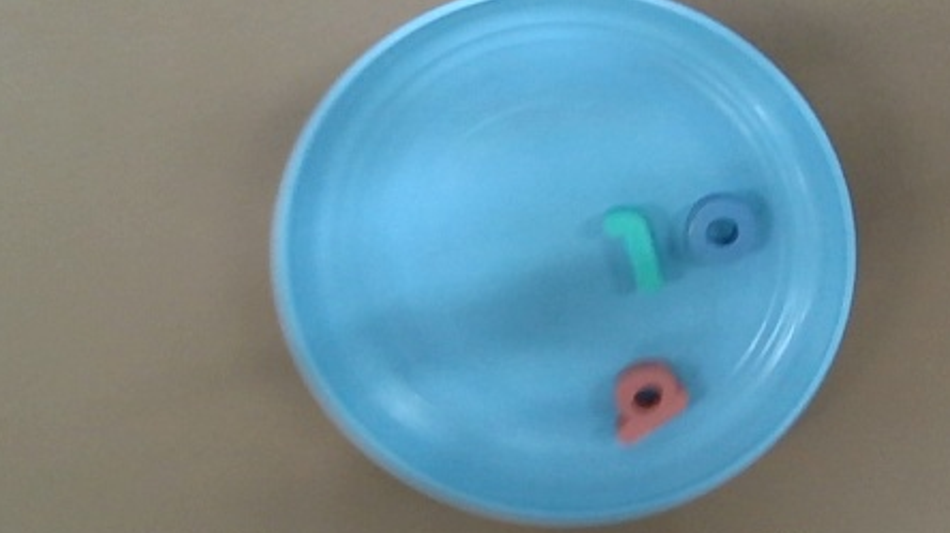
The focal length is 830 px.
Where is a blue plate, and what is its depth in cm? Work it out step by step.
Pixel: (467, 307)
Endpoints: (272, 253), (854, 253)
Size in pixels = 854 - 272 = 582 px
True size ≈ 19.5 cm
Distance from the camera = focal length × true size / size in pixels = 830 × 19.5 / 582 = 27.8 cm
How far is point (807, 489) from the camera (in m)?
0.340
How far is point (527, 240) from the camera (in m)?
0.300
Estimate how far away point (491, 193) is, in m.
0.294
